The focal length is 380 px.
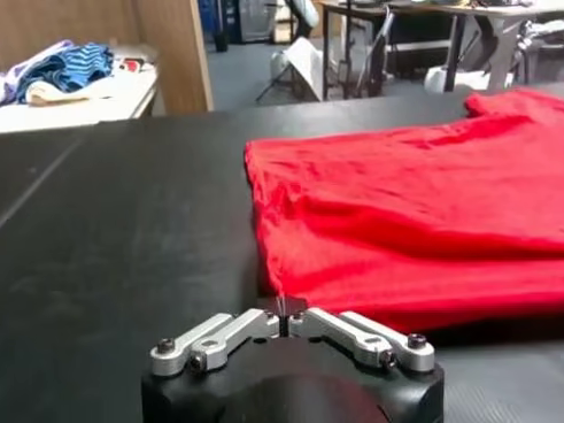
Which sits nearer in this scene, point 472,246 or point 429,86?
point 472,246

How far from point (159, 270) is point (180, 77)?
924 mm

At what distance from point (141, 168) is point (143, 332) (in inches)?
10.31

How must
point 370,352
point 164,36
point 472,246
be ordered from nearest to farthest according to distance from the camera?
1. point 370,352
2. point 472,246
3. point 164,36

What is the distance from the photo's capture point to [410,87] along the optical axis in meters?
3.367

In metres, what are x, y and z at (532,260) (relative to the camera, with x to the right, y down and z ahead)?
(0.166, 0.032, 0.257)

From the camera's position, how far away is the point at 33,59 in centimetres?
76.6

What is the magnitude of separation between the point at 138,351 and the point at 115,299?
0.054 m

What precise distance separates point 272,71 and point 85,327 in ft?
12.535

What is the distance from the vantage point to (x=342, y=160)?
39.7 centimetres

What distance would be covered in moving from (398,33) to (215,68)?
203.6cm

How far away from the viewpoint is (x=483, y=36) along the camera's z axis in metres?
2.721

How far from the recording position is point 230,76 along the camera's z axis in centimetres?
406.5

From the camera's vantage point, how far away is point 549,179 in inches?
13.96

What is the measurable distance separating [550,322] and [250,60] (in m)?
4.861

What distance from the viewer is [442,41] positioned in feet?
11.528

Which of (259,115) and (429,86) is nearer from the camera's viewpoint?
(259,115)

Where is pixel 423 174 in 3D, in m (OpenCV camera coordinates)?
(0.135, -0.036, 0.370)

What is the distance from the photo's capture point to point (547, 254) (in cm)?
25.9

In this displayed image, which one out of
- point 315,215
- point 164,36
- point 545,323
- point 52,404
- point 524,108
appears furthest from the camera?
point 164,36

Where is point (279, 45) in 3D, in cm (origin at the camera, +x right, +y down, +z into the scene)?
(-4.0, -232.7, 535.1)

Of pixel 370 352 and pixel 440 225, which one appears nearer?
pixel 370 352

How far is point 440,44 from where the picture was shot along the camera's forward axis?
351.0 centimetres
